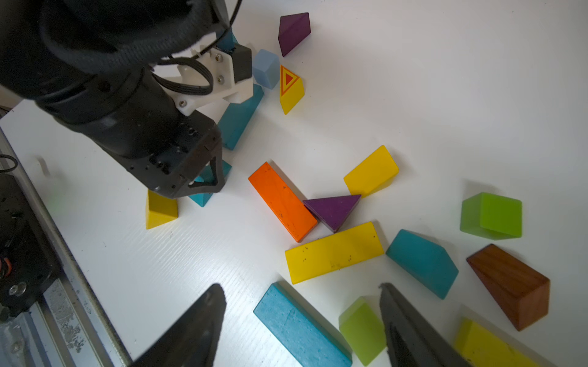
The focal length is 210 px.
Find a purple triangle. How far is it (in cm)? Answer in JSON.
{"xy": [334, 210], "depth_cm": 19.7}
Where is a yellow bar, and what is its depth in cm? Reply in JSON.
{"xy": [334, 252], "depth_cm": 19.9}
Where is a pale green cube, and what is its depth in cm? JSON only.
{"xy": [361, 330], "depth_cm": 16.2}
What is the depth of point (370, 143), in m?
0.24
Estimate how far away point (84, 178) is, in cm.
28.7
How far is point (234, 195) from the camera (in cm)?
24.7
